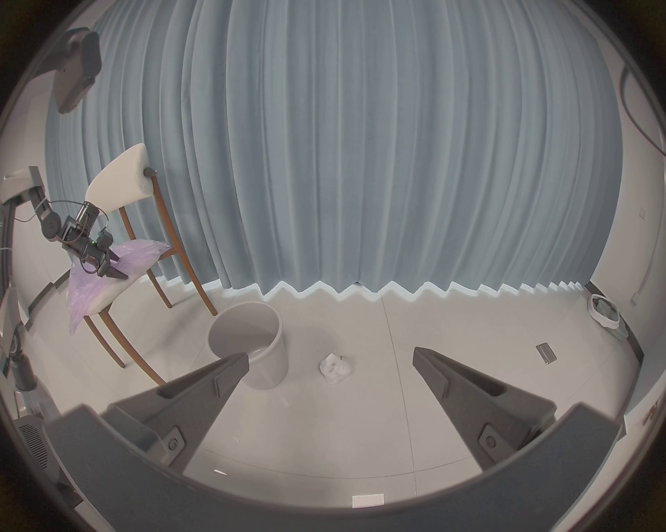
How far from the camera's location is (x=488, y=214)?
24.15 inches

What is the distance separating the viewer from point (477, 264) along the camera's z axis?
0.756 metres

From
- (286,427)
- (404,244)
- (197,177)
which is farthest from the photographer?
(404,244)

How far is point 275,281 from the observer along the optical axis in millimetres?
913

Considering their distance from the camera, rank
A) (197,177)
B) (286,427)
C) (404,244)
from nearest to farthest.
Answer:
(286,427) → (197,177) → (404,244)

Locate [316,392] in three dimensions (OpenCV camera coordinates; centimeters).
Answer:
(-5.0, 39.9, 49.9)

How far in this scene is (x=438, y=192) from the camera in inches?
23.01

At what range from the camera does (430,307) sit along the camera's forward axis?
30.55 inches

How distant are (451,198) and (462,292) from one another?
520mm

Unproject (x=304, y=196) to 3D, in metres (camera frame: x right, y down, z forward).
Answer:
(-0.110, -0.281, 0.682)

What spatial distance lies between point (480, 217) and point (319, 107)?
78.6 cm

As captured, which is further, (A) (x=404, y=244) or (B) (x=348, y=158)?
(A) (x=404, y=244)

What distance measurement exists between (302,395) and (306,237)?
23.99 inches

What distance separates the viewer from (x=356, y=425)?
40.9 cm

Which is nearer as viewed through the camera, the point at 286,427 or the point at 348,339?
the point at 286,427

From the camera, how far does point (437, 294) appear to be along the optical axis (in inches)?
32.89

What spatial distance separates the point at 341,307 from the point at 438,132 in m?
0.812

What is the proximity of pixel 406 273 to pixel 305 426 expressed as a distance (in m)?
0.751

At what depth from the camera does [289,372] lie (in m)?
0.555

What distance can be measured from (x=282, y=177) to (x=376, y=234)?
0.437 metres

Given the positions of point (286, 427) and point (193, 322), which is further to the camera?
point (193, 322)

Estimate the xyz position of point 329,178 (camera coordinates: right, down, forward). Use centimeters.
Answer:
(-1.0, -33.5, 63.7)

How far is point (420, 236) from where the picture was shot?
71.6 cm
